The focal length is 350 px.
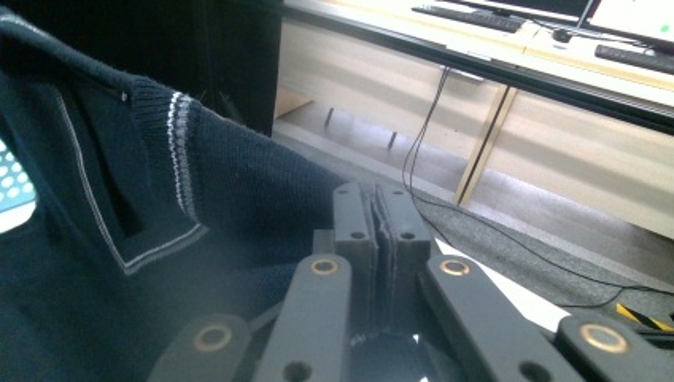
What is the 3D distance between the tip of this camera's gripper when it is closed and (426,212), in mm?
1503

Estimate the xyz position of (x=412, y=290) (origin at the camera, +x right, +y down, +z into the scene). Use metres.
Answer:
(0.019, 0.024, 0.083)

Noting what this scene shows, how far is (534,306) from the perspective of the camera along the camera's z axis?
16.64 inches

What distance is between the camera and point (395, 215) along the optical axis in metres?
0.09

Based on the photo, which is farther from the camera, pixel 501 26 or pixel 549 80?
pixel 501 26

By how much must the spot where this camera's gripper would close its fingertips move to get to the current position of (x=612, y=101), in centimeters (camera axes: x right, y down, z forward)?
(64.5, -22.1, 69.4)

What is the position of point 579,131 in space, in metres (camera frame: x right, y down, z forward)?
(0.874, -0.214, 1.225)

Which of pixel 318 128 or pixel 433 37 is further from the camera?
pixel 318 128

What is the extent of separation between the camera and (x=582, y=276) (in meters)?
1.36

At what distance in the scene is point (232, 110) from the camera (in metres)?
1.63

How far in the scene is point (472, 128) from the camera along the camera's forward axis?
141.3 centimetres

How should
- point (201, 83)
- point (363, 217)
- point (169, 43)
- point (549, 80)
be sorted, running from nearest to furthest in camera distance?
point (363, 217), point (549, 80), point (169, 43), point (201, 83)

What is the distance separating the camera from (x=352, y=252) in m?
0.08

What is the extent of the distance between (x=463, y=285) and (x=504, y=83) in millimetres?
992

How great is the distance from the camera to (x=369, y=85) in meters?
1.56

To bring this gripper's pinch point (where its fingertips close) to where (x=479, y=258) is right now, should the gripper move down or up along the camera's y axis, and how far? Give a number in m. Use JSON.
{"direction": "down", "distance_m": 0.261}

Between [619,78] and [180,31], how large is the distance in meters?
1.63

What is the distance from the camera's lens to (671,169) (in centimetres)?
113.4

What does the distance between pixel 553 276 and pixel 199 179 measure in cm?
155.2

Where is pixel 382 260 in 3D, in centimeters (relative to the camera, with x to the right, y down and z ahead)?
(1.1, 1.7, 8.5)

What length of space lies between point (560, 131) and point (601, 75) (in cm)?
22.7

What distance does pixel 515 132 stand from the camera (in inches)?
52.79

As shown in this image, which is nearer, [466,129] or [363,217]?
[363,217]

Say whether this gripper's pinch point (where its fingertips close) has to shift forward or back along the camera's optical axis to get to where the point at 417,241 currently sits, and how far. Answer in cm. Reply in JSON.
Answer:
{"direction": "back", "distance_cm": 3.1}

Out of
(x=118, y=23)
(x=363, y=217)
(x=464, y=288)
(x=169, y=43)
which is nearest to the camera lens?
(x=464, y=288)

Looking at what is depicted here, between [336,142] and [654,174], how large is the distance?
4.448 ft

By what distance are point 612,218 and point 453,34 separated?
4.012 feet
